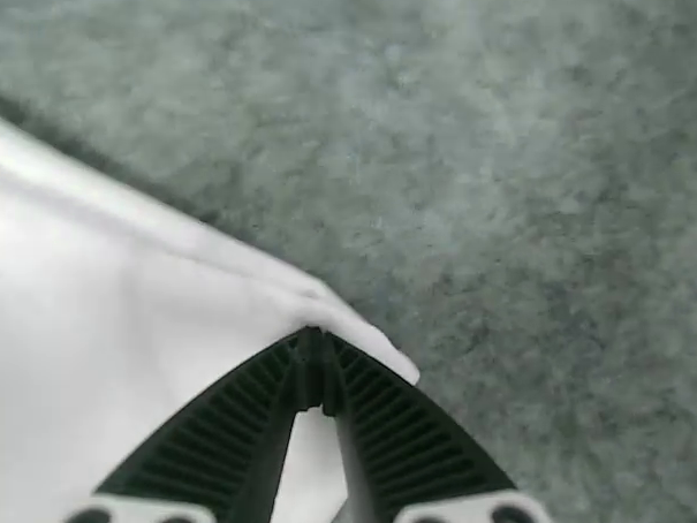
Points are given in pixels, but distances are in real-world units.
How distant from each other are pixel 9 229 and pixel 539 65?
12.3 cm

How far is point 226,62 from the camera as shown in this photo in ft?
0.38

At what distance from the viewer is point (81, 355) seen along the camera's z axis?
122mm

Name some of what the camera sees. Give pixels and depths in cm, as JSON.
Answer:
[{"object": "white shirt", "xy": [118, 327], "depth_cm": 12.1}]

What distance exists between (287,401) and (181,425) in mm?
24

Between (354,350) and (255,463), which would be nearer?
(255,463)

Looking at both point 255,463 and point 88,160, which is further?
point 88,160

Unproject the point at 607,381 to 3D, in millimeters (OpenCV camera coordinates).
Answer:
(66, 31, 131)

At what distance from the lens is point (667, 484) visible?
137 mm

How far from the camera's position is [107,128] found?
0.12 metres

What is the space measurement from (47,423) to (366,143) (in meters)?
0.10

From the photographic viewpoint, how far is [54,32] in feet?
0.37

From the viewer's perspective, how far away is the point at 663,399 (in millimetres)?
133

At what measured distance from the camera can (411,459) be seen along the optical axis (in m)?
0.09

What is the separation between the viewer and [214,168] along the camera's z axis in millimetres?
119

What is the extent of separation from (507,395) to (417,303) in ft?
0.11

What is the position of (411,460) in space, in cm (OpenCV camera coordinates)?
(1.1, 3.3, 8.7)

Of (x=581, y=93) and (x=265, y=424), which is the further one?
(x=581, y=93)
